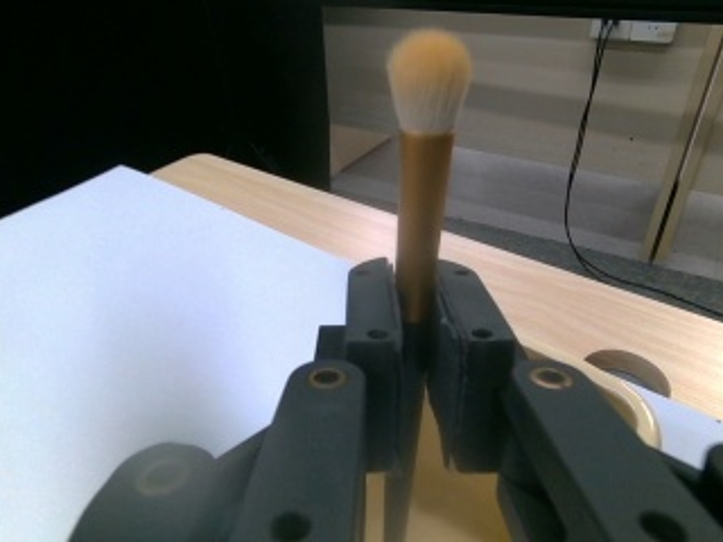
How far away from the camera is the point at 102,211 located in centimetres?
48.2

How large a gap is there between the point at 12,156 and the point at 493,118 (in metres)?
1.195

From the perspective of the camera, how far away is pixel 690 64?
3.482ft

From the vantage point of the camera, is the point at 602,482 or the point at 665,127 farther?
the point at 665,127

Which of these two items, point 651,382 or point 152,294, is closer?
point 651,382

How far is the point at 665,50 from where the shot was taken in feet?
3.511

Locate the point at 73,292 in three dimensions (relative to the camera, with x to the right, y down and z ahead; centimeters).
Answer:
(-22.2, 1.7, 37.8)

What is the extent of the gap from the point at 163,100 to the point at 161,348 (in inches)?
46.34

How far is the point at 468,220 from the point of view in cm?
165.8

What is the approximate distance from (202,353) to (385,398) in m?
0.260

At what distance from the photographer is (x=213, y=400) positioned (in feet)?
0.928

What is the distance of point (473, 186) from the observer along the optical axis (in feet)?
5.480

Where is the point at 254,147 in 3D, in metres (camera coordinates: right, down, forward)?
(-0.338, -0.388, 1.547)

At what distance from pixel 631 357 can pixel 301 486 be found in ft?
1.026

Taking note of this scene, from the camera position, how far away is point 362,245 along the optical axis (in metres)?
0.429

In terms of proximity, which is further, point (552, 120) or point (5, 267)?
point (552, 120)

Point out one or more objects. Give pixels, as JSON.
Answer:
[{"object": "upright brush", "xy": [421, 213]}]

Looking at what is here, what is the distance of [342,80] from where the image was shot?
1660 mm
